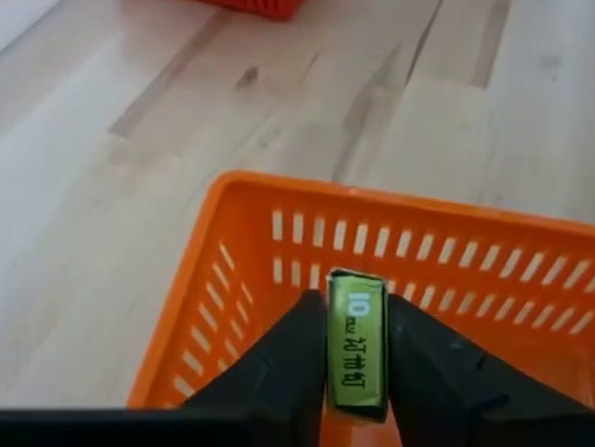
Input: Which way is the small yellow-green stapler at (x=354, y=342) from the fingertips, left or right, and how far?
Output: left 0.2cm
